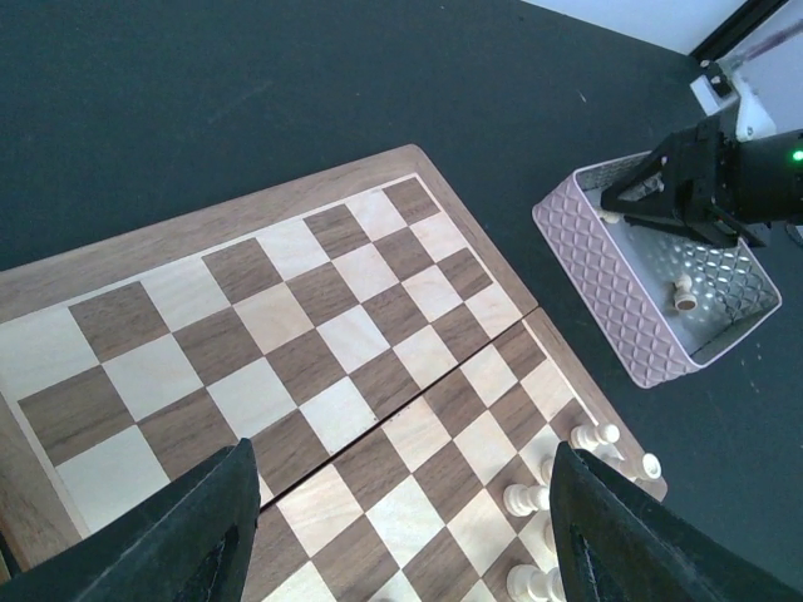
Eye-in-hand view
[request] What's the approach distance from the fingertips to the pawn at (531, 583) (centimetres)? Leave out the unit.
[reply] 7.9
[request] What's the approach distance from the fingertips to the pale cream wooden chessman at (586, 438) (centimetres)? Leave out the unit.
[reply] 15.4
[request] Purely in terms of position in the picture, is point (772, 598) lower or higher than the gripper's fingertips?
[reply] lower
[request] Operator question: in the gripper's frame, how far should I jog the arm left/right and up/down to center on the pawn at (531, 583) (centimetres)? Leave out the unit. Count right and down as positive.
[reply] 5.8, 14.6
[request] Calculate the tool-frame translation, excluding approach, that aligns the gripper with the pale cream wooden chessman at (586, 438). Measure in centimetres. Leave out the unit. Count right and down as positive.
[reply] 10.4, 12.3
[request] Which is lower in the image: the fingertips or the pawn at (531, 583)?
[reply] the pawn at (531, 583)
